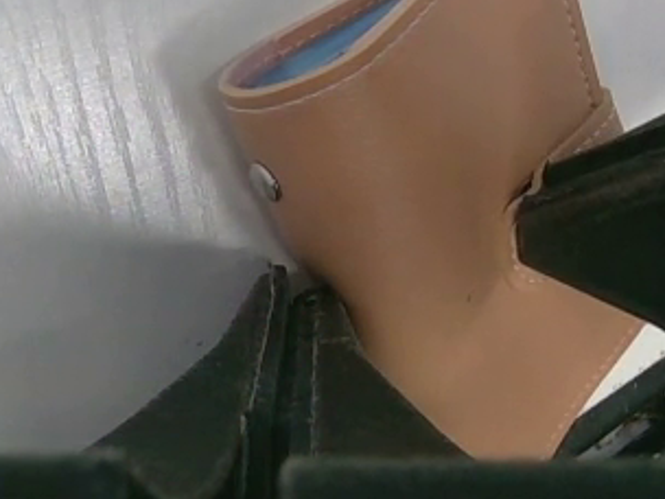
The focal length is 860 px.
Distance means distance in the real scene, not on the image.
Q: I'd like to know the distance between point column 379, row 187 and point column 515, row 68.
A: Approx. 0.037 m.
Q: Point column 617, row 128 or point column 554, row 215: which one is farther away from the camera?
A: Point column 617, row 128.
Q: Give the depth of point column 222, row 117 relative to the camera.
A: Approx. 0.137 m.
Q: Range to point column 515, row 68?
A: Approx. 0.148 m.
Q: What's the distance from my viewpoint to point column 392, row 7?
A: Approx. 0.141 m.
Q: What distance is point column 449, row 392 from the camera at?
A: Approx. 0.153 m.
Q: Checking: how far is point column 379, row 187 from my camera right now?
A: Approx. 0.131 m.
